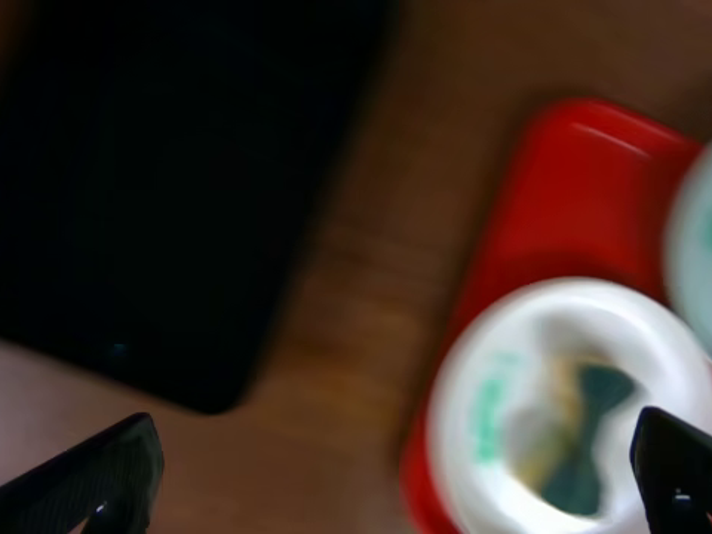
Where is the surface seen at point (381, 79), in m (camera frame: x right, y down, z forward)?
(0.017, -0.123, 0.316)

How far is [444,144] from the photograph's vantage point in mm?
314

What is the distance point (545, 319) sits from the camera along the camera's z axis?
301 mm

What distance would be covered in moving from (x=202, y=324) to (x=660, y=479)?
0.27 meters

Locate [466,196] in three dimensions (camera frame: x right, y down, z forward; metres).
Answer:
(0.073, -0.047, 0.313)

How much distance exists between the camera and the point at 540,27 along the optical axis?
32.1 cm

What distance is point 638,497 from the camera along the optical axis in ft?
0.98

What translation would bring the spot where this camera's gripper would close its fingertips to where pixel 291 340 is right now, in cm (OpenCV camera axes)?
(-4.7, 1.2, 21.1)

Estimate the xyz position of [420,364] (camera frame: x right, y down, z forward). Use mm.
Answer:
(42, 62, 307)

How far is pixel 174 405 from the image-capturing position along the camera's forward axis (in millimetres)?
296

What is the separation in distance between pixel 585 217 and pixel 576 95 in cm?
8.5

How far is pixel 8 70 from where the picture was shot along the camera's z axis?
30.8 centimetres

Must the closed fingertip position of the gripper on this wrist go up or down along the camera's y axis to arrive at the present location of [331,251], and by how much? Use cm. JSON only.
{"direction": "up", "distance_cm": 4.4}

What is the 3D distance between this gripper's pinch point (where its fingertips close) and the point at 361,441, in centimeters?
22.1

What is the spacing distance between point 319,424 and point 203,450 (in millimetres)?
71

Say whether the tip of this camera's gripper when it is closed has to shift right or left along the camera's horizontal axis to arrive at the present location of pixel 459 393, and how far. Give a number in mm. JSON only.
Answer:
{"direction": "right", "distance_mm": 56}

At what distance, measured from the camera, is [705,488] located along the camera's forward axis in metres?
0.07

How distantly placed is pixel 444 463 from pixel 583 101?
251 millimetres

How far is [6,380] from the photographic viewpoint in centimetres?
30.0

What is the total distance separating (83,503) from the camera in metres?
0.08

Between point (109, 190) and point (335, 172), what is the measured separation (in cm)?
13.8

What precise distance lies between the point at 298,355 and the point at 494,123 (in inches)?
7.81
